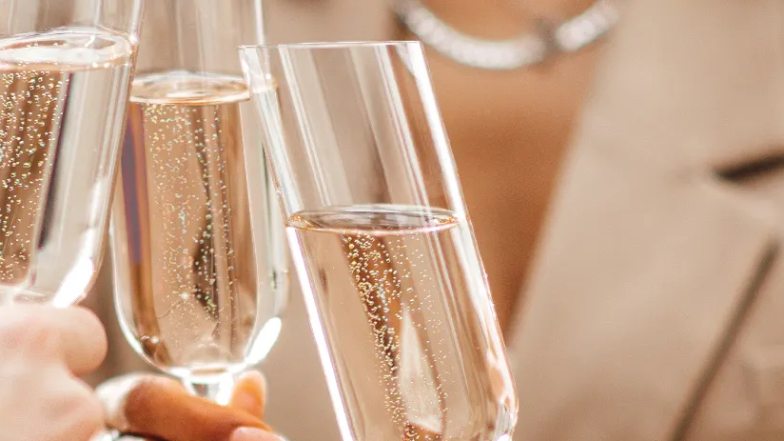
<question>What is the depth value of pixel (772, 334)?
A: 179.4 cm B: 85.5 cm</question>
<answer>B</answer>
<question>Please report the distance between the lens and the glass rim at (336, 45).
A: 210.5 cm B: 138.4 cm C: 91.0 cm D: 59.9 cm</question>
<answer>D</answer>
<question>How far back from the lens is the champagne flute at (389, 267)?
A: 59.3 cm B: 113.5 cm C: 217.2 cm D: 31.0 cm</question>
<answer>A</answer>
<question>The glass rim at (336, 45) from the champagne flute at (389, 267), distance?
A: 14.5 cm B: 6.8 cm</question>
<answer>B</answer>
